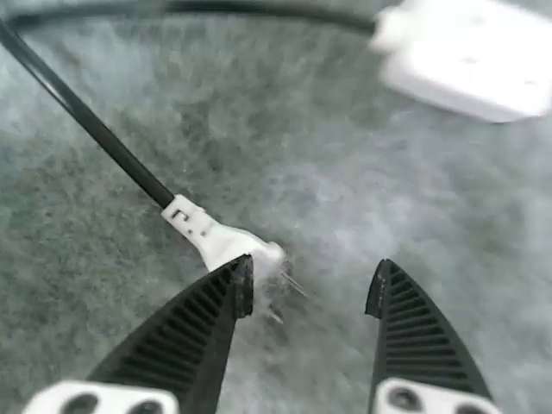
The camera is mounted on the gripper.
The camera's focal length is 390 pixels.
1. How distant is the spot at (160, 53) from the grey felt at (103, 327)? Answer in m. Answer in JSON.
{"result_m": 0.095}
2. How distant is the spot at (417, 384) from the spot at (245, 24)? Answer in m. Answer in JSON.
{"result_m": 0.116}
3. How distant is the spot at (147, 122) from the spot at (134, 66)? Answer in m. Answer in JSON.
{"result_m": 0.018}
4. How distant is the spot at (285, 65) from the spot at (40, 362)? Answer in m. Answer in JSON.
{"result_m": 0.133}
5. How far is the grey felt at (103, 327) from me, looking through this camera? Answer in m. Answer in JSON.
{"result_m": 0.135}
